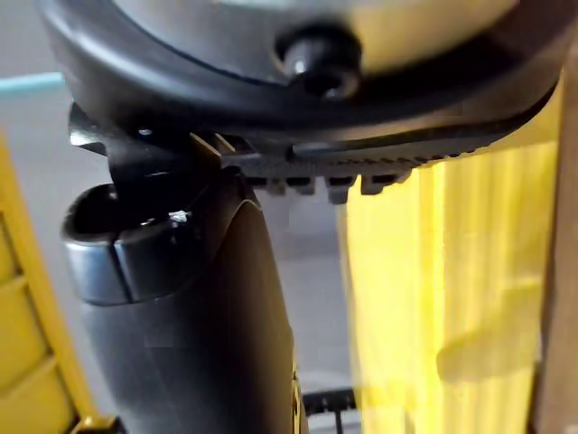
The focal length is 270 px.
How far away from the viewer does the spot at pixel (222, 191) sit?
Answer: 63 mm
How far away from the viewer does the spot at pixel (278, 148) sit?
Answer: 71 mm
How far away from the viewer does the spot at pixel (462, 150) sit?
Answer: 74 mm
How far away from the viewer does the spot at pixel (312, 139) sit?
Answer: 64 mm
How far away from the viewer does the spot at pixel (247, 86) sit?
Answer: 53 mm
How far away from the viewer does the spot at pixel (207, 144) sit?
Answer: 66 mm
